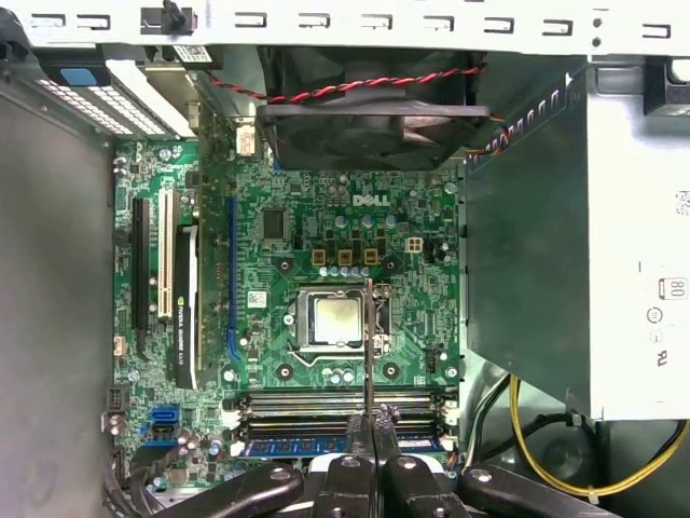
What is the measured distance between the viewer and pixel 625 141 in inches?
6.62

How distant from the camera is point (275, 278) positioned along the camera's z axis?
0.304 metres

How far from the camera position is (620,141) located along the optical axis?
0.168 metres

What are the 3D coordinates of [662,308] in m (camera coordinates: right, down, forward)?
(0.127, 0.017, 0.168)

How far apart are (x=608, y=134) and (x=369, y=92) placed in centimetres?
9.7

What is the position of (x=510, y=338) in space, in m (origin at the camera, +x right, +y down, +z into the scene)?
(0.095, 0.042, 0.243)

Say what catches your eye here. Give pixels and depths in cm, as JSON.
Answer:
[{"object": "CPU socket", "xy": [335, 321], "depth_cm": 29.9}, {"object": "seated stick", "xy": [322, 444], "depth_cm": 28.8}]

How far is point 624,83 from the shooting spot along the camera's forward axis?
0.549 ft

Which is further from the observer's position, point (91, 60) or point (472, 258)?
point (472, 258)

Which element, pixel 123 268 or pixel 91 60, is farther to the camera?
pixel 123 268

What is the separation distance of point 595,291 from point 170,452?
26.7 centimetres

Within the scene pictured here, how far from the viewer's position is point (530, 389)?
0.320 meters

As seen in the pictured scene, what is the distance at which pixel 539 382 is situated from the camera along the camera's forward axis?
208 mm

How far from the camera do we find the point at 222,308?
10.81 inches

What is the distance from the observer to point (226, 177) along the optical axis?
0.938 ft

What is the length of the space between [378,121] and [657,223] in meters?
0.121

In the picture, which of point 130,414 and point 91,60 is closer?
point 91,60

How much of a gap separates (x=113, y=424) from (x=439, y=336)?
0.759 feet
